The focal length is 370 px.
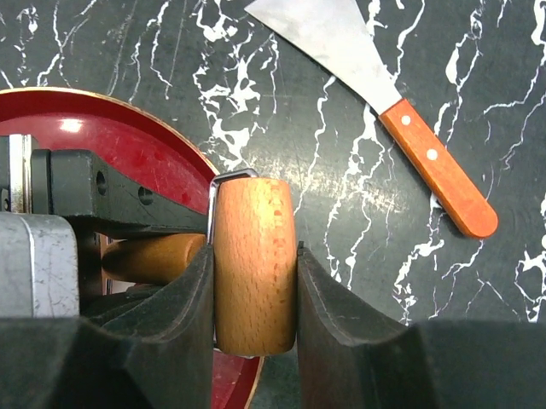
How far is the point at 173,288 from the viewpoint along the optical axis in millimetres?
98

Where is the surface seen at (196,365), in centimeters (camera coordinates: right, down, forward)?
(-1.9, 4.1, 9.2)

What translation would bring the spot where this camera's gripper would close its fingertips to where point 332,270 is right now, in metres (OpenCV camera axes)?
(0.055, 0.030, 0.125)

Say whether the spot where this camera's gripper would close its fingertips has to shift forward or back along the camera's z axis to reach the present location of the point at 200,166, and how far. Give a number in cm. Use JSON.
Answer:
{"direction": "forward", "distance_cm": 11.1}

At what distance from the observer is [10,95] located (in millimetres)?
243

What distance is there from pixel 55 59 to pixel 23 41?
0.028m

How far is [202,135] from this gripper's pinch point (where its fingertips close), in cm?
14.9

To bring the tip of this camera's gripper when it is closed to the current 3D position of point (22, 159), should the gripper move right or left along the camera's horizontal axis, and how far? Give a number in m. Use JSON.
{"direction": "left", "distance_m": 0.066}

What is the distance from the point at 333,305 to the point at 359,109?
0.720ft

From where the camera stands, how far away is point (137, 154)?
10.47 inches

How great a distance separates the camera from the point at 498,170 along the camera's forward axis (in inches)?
11.11

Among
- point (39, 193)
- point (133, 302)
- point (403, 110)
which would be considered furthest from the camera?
point (403, 110)

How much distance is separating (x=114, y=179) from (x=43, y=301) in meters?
0.075

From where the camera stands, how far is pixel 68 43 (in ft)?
0.891

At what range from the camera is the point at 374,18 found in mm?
283

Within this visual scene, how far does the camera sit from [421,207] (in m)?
0.278

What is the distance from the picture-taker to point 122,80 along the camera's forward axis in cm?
27.2

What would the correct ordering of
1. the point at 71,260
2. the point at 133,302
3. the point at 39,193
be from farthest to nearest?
the point at 133,302, the point at 39,193, the point at 71,260

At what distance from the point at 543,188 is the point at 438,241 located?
91 millimetres

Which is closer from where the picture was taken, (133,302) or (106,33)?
(133,302)

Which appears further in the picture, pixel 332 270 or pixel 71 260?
pixel 332 270

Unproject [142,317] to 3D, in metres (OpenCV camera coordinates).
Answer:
(-0.028, 0.024, 0.078)

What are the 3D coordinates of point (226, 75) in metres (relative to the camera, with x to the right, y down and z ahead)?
(-0.035, -0.096, 0.276)

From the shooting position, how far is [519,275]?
0.279m

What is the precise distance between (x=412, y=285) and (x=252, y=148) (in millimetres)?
156

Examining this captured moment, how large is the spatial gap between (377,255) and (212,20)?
215 mm
